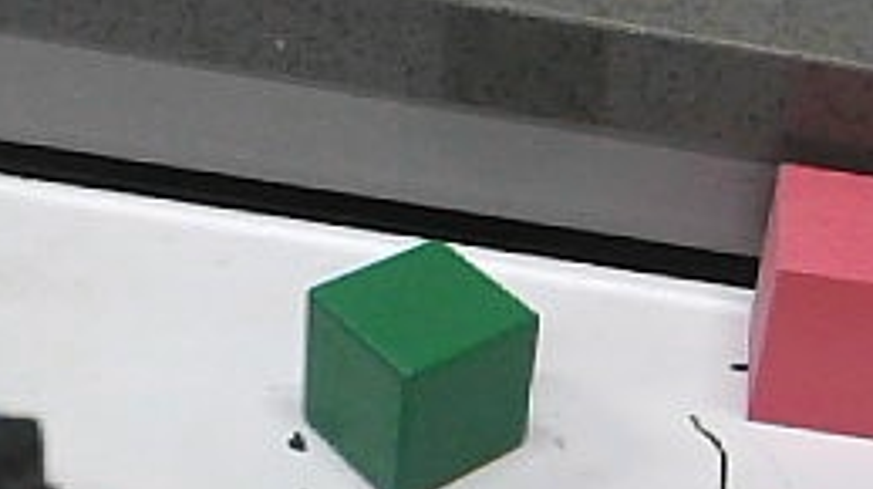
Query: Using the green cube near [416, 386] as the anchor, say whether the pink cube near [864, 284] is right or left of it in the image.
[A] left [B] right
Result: [B]
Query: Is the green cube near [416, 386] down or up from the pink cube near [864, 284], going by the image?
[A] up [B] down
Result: [B]
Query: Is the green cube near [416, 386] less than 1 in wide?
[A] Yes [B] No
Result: [B]
